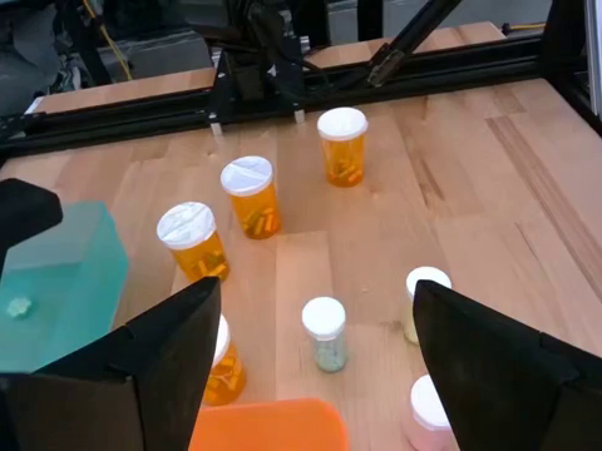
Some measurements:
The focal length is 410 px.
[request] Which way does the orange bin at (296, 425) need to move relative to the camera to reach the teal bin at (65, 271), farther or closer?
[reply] Farther.
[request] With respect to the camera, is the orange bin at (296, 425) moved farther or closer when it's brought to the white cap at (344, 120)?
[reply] Farther.
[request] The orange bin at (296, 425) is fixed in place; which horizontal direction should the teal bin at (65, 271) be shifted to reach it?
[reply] Right.
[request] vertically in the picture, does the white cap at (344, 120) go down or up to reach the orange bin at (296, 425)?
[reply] Down.
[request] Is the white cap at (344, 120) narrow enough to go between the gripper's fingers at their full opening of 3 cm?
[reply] No.
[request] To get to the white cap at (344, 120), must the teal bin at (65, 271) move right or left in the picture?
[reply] Right.
